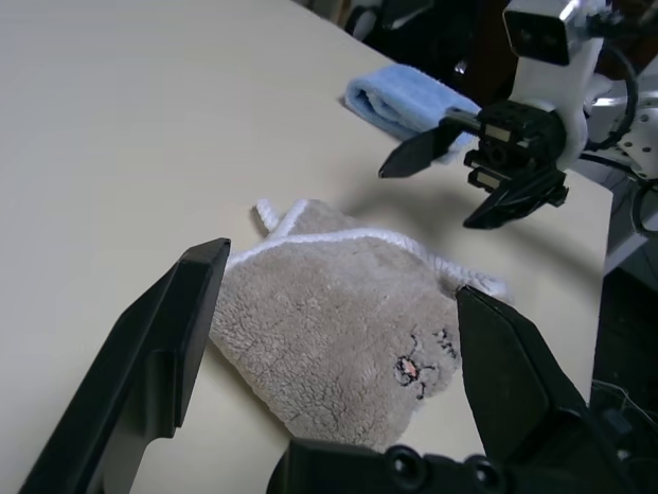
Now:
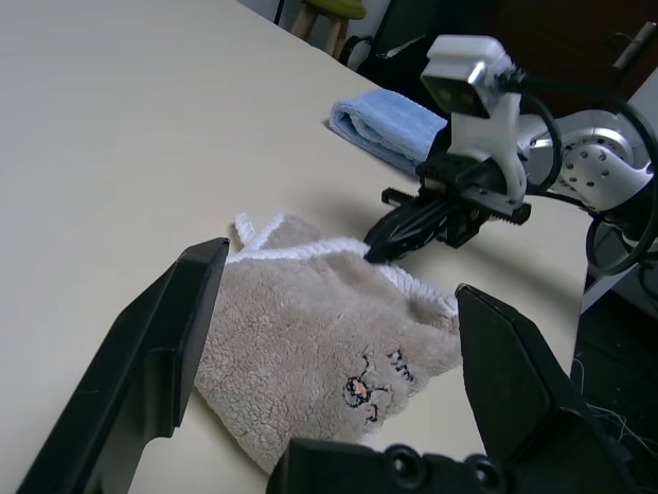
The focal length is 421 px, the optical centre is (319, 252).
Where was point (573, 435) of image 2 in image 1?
on the gripper
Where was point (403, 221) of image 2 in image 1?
moved
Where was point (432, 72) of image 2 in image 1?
moved
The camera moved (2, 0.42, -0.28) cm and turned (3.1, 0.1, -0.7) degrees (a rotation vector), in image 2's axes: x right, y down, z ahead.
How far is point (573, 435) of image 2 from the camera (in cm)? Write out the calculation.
Match in image 1: it moves with the camera, so can't triangulate
Estimated depth ≈ 7.9 cm
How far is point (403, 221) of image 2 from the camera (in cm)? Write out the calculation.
Match in image 1: it moved, so can't triangulate
Estimated depth ≈ 29.1 cm
